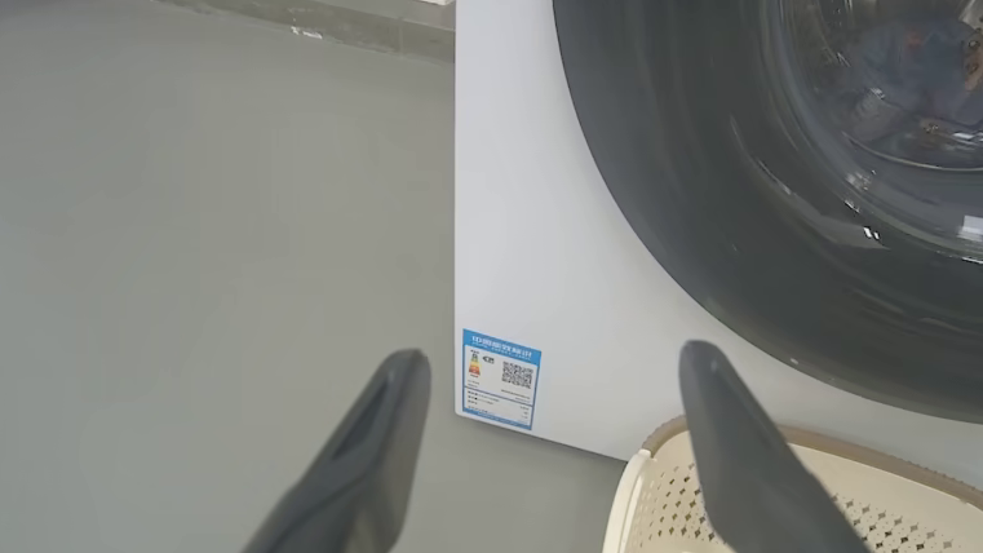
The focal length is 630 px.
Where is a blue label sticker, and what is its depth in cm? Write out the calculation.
Position in the image: (500, 365)
Opposite edges: (459, 373), (537, 386)
Span in pixels = √((537 − 459)² + (386 − 373)²) = 79 px
True span ≈ 6.6 cm
Depth = focal length × true span / span in pixels = 630 × 6.6 / 79 = 52.6 cm
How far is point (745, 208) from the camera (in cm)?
33.7
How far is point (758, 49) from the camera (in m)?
0.32
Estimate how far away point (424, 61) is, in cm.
110.0
